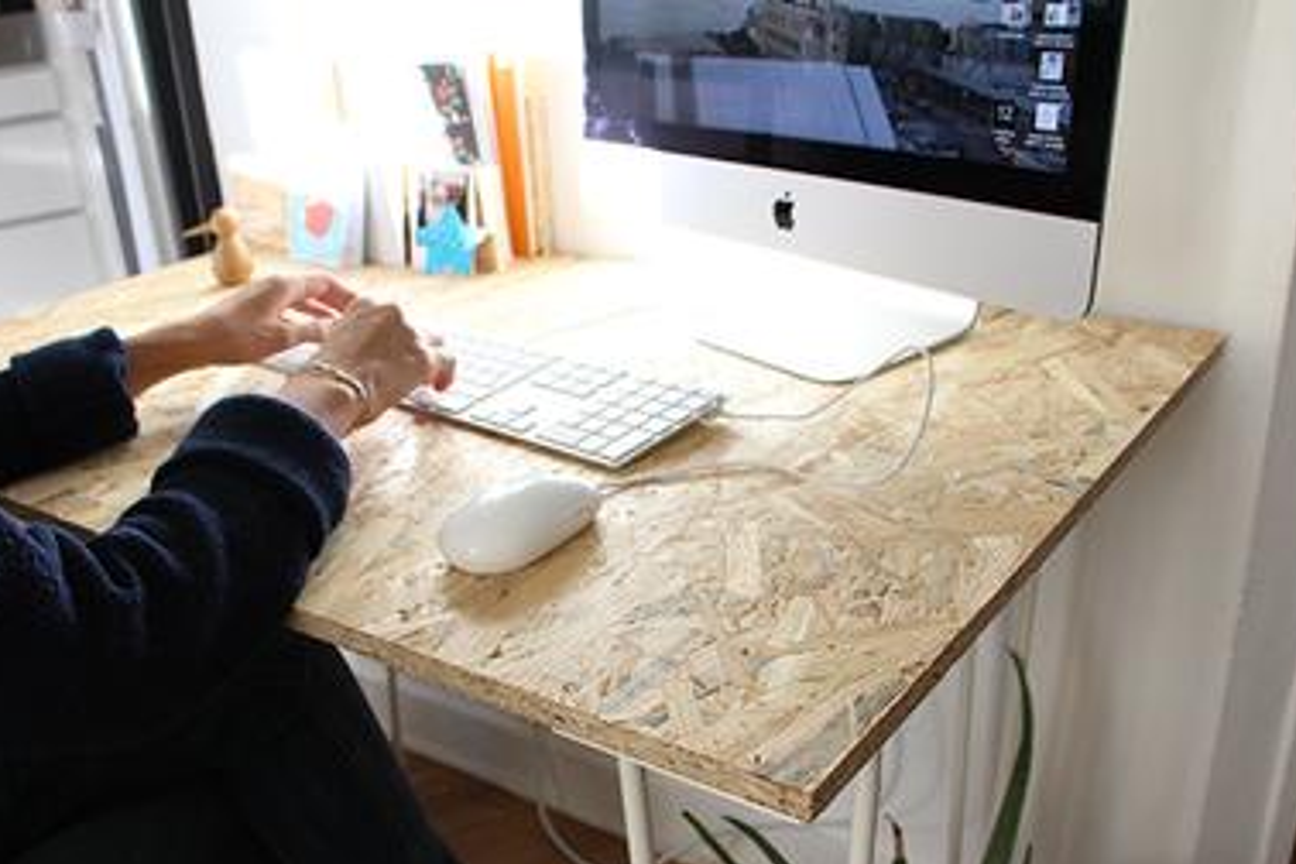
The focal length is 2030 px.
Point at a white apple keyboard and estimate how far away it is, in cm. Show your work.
Pixel: (560, 402)
Opposite edges: (416, 392), (718, 409)
Size in the image = √((718 - 416)² + (409 - 392)²) = 302 px
Real size ≈ 20.1 cm
Distance = focal length × real size / size in the image = 2030 × 20.1 / 302 = 135.1 cm
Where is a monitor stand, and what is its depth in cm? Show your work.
Pixel: (814, 313)
Opposite edges: (673, 282), (965, 334)
Size in the image = √((965 - 673)² + (334 - 282)²) = 297 px
Real size ≈ 21.8 cm
Distance = focal length × real size / size in the image = 2030 × 21.8 / 297 = 149.0 cm
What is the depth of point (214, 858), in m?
1.270
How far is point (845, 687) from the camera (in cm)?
105.1
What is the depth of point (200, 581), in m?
1.105
